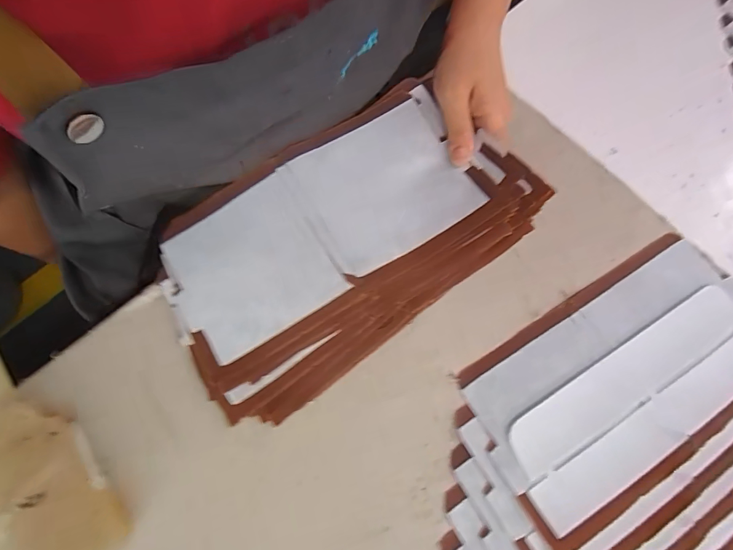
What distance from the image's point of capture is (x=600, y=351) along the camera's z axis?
12.31 inches

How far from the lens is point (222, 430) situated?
276 mm

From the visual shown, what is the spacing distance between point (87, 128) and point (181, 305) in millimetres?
152

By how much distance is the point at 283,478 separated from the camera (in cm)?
26.8

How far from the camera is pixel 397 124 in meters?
0.326

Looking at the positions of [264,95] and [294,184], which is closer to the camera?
[264,95]

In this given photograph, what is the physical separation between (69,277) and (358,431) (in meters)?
0.352

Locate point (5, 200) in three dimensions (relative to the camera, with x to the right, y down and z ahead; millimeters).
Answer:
(-315, -65, 338)

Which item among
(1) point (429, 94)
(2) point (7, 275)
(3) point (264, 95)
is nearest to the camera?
(3) point (264, 95)

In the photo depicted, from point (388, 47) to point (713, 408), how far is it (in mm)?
334

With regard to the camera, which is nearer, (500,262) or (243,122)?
(243,122)

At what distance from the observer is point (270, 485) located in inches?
10.46

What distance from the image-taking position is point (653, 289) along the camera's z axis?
1.096ft

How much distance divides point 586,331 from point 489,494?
0.139 metres

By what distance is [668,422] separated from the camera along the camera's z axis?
0.294 m

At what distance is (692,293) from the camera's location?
335 mm

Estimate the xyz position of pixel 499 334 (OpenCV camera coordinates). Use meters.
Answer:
(0.100, 0.045, 0.318)

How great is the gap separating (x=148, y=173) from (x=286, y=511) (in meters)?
0.224

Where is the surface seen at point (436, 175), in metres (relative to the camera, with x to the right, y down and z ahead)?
(0.053, -0.077, 0.322)

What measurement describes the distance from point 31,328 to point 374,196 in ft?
3.608

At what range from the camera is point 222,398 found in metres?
0.273

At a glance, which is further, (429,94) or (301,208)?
(429,94)

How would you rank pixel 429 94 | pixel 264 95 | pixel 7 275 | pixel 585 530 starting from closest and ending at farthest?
pixel 264 95 < pixel 585 530 < pixel 429 94 < pixel 7 275
